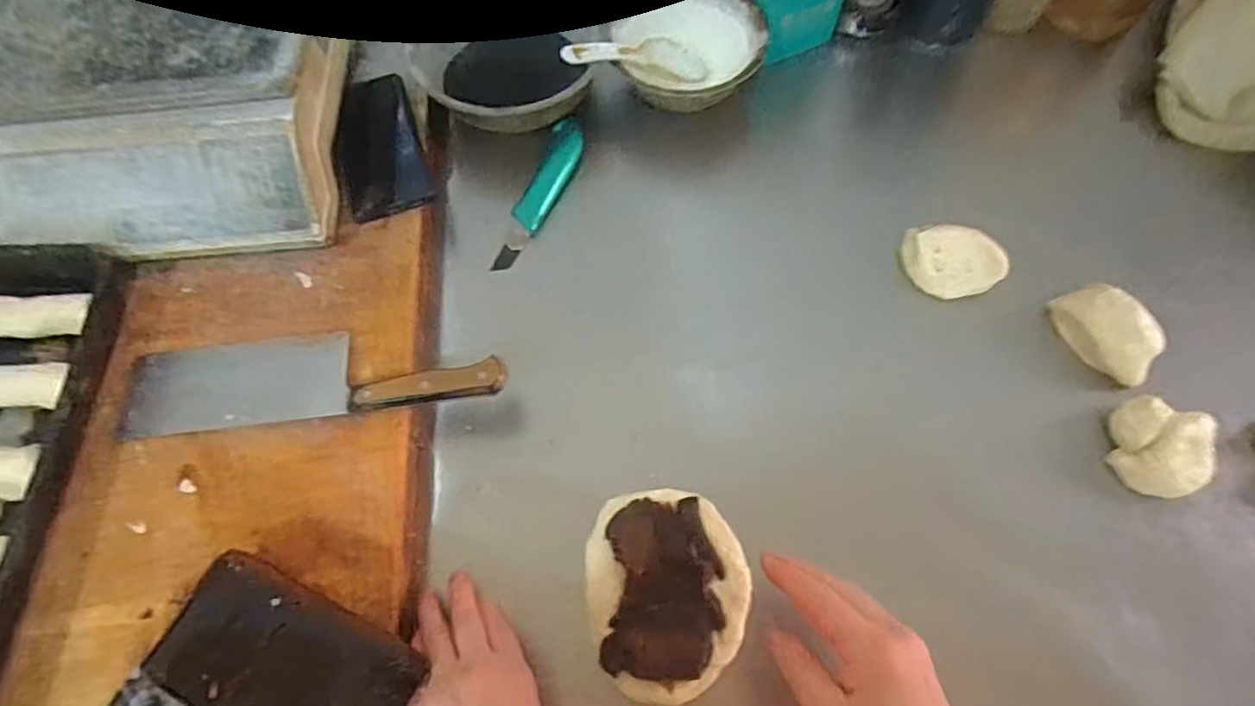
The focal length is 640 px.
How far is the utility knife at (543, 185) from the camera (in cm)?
61.1
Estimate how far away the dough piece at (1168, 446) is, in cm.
49.8
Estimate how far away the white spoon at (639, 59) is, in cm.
63.7
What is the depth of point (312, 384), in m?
0.491
